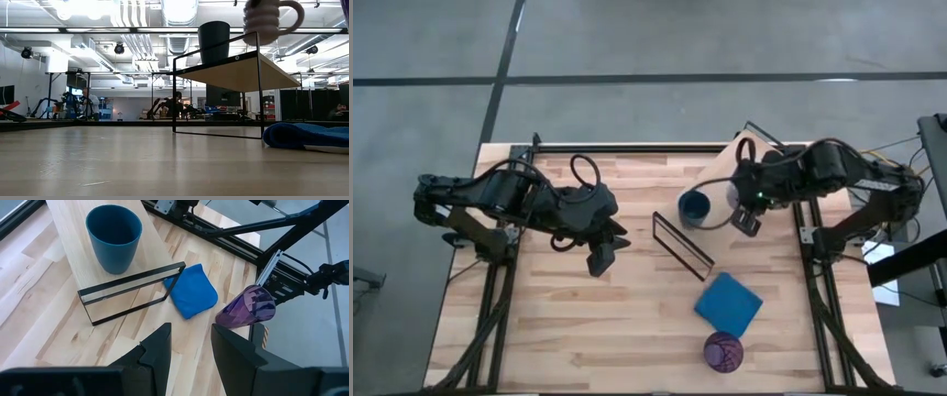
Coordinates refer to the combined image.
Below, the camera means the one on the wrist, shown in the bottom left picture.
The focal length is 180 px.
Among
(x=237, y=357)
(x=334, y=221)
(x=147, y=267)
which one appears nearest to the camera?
(x=237, y=357)

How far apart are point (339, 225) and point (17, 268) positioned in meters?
4.27

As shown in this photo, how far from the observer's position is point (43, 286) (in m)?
0.42

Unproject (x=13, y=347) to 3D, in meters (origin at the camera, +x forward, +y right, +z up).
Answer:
(0.362, -0.335, -0.100)

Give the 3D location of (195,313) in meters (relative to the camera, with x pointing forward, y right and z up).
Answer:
(0.508, 0.058, -0.040)

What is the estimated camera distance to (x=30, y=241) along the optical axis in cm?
45.6

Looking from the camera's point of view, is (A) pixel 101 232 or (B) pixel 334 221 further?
(B) pixel 334 221

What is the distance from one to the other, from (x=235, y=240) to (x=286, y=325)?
146.5cm

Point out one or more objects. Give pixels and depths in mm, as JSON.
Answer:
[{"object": "small dark blue cup", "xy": [114, 235], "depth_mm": 310}, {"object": "plank", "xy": [68, 233], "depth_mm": 345}]

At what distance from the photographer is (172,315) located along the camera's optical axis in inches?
19.68

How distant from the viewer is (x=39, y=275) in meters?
0.43

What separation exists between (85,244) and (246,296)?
38.3 centimetres

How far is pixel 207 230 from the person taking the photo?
0.64 m

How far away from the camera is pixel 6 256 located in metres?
0.43

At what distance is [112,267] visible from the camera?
11.97 inches

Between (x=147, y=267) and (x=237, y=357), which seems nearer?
(x=237, y=357)

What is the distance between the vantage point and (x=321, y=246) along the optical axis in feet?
8.42
